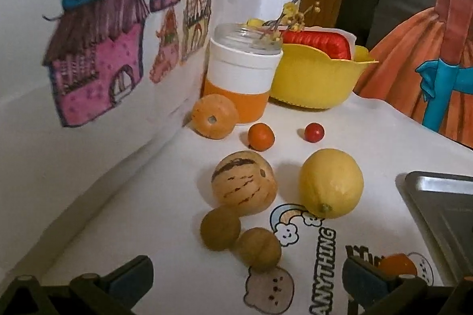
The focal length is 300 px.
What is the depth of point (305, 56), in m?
0.336
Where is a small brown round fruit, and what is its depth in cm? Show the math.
Location: (221, 224)
Edge pixels: (201, 238), (239, 219)
Apparent size = √((239 - 201)² + (238 - 219)²) = 42 px
Actual size ≈ 2.8 cm
Depth = focal length × actual size / apparent size = 300 × 2.8 / 42 = 20.0 cm
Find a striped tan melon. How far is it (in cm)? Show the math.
Location: (244, 184)
Edge pixels: (234, 153), (253, 214)
Apparent size = √((253 - 234)² + (214 - 153)²) = 64 px
Actual size ≈ 4.6 cm
Depth = focal length × actual size / apparent size = 300 × 4.6 / 64 = 21.6 cm
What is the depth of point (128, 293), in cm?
10.9
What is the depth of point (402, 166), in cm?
35.9
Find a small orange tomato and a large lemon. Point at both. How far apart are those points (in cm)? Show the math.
Small orange tomato: pixel (259, 135), depth ≈ 30.2 cm
Large lemon: pixel (330, 178), depth ≈ 21.9 cm
Offset in the image plane ≈ 6.9 cm
Depth offset = 30.2 - 21.9 = 8.3 cm
Distance = √(offset in the image plane² + depth offset²) = √(6.9² + 8.3²) = 10.8 cm
